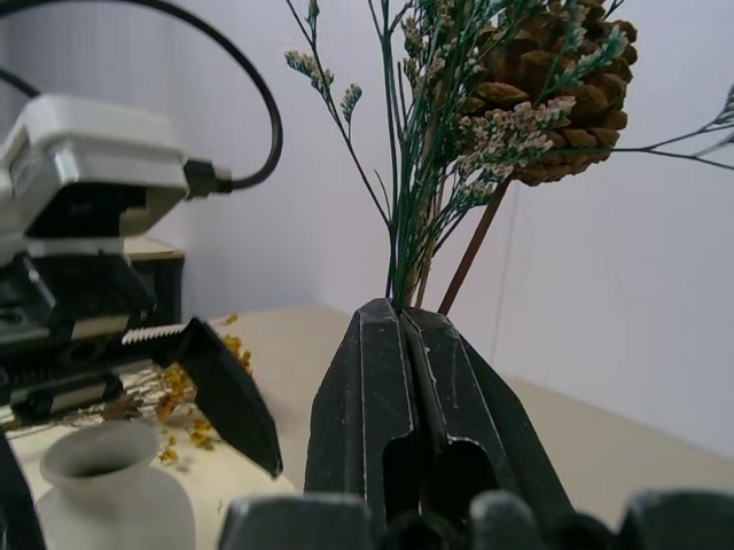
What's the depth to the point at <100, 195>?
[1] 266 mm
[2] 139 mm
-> [2] 139 mm
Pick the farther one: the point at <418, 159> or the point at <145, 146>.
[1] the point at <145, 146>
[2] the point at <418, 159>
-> [1] the point at <145, 146>
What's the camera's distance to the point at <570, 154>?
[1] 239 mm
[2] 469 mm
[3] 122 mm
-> [3] 122 mm
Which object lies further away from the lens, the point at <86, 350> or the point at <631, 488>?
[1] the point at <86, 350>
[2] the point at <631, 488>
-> [2] the point at <631, 488>
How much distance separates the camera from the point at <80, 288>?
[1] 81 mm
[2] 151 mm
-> [2] 151 mm
